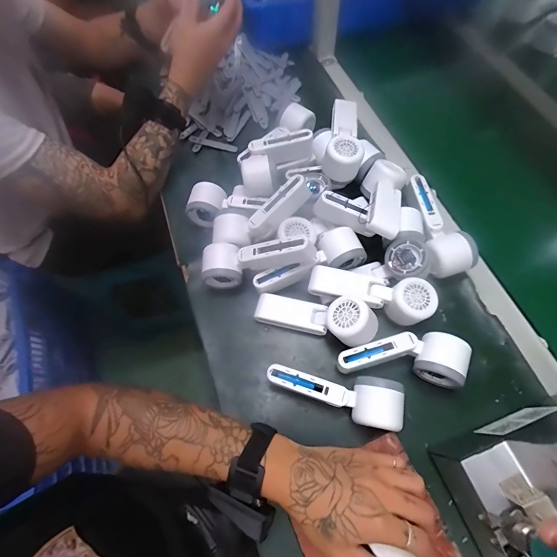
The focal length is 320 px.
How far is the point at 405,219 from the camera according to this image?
1.500ft

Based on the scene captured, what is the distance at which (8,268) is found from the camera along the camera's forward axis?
30.67 inches

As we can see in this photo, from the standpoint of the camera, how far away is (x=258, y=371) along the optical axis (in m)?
0.427

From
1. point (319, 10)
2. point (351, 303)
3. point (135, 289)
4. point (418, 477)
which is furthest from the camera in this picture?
point (135, 289)

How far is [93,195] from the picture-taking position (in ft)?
1.556

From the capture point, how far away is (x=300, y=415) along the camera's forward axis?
0.407 m

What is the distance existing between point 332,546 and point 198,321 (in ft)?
0.974

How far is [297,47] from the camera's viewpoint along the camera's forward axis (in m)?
0.656

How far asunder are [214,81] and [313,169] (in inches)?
11.21

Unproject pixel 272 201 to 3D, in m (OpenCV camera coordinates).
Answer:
(-0.009, -0.108, 0.443)

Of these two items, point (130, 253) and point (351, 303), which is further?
point (130, 253)

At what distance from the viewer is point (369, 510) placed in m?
0.275

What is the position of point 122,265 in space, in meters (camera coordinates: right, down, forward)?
(-0.346, -0.029, 0.699)

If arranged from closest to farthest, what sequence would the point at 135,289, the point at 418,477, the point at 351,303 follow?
the point at 418,477
the point at 351,303
the point at 135,289

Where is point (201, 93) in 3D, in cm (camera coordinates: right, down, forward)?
(-14.5, -34.8, 59.4)

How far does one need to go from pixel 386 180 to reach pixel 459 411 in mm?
328

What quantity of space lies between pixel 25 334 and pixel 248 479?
74.7 centimetres

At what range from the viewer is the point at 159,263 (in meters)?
0.770

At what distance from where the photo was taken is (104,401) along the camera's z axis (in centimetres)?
33.5

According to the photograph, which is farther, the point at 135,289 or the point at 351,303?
the point at 135,289

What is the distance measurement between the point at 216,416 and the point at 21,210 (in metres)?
0.448

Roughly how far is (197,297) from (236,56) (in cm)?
51.9

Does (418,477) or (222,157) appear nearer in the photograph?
(418,477)
